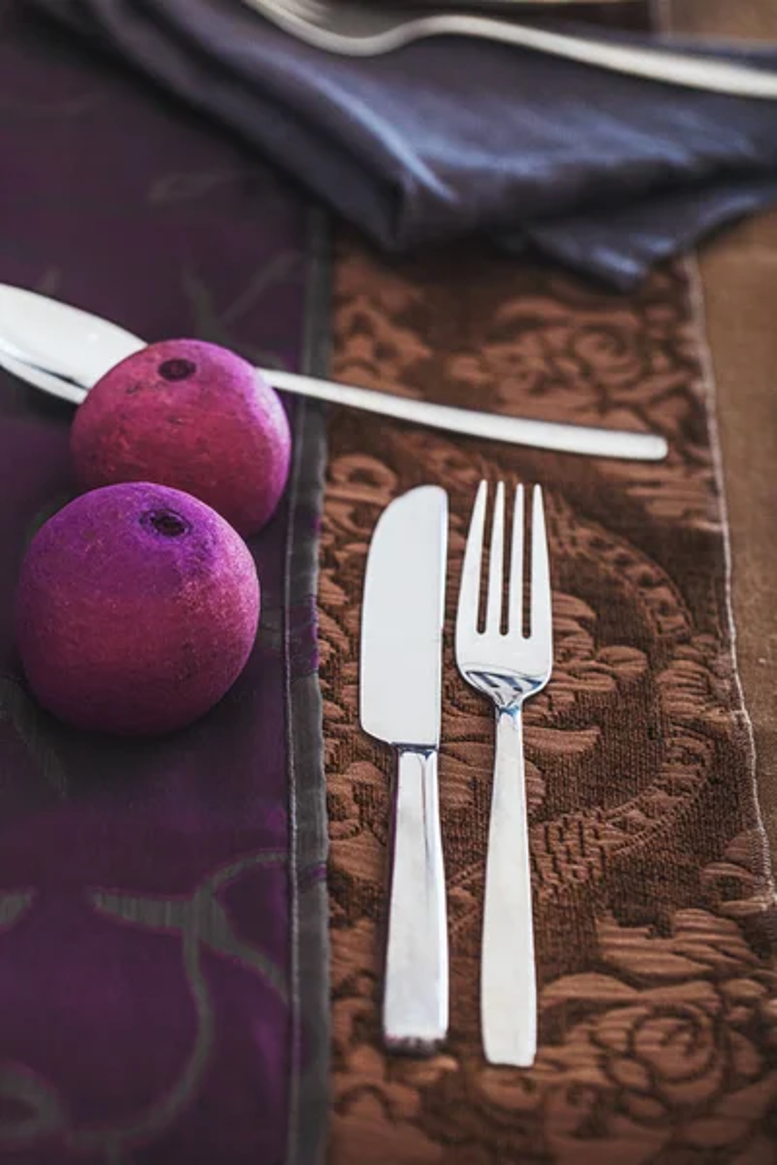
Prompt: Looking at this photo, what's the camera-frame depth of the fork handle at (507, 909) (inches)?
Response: Seen from the camera, the fork handle at (507, 909) lies at a depth of 20.8 inches.

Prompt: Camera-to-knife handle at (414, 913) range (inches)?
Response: From where the picture was taken, the knife handle at (414, 913) is about 20.6 inches away.

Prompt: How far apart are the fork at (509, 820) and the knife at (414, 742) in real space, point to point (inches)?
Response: The distance of the fork at (509, 820) from the knife at (414, 742) is about 1.4 inches.

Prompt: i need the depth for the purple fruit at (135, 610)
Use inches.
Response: The depth of the purple fruit at (135, 610) is 20.8 inches.

